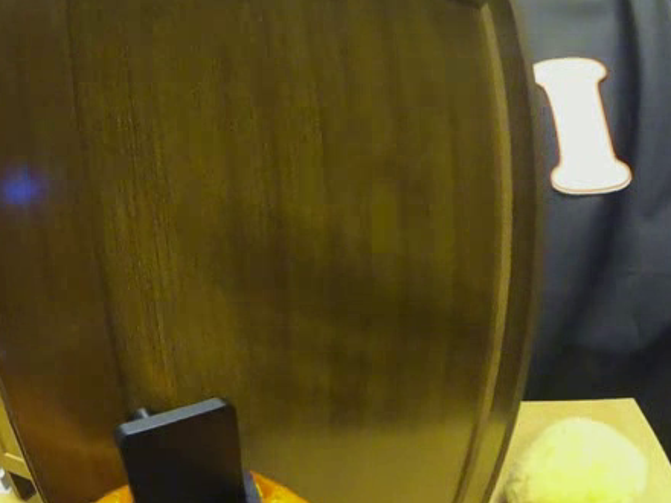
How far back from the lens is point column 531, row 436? The camera is 0.638 m from point column 531, row 436.
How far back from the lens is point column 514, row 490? The camera is 0.470 m from point column 514, row 490.
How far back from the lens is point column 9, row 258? The camera is 0.097 m from point column 9, row 258.
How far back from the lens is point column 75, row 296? The camera is 0.108 m from point column 75, row 296.
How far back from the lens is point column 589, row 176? The camera is 0.814 m from point column 589, row 176.
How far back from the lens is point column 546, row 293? The camera is 0.868 m from point column 546, row 293.
